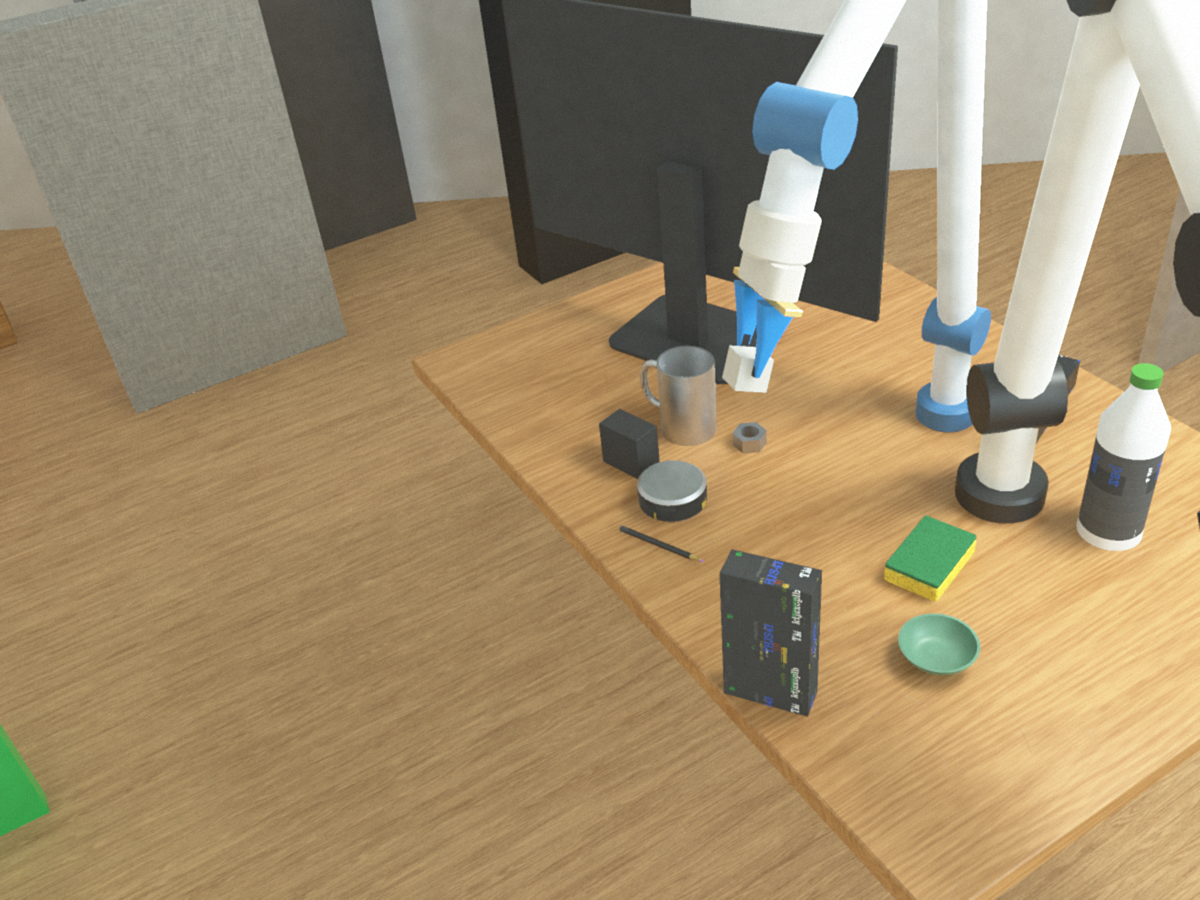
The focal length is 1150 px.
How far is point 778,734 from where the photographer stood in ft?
3.74

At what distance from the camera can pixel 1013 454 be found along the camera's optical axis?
1.30 meters

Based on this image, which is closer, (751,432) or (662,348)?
(751,432)

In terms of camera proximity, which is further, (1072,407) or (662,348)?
(662,348)

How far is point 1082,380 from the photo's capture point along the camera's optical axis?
154.9 centimetres

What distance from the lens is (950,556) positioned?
127.4 cm

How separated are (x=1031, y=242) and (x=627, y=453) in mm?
550

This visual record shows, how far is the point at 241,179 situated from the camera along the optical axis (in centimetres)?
312.0

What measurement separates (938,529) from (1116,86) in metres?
0.52

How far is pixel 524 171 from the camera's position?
3.44 m

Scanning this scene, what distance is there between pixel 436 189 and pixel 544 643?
2.26m

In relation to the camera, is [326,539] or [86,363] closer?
[326,539]

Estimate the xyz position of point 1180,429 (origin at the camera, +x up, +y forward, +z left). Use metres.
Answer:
(0.026, 1.451, -0.731)

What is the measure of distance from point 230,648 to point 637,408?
4.506 ft

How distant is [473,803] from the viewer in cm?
216.2

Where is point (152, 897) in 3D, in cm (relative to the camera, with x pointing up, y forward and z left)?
(-80.3, 206.7, 80.3)

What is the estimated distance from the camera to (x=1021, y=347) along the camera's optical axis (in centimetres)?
120.3
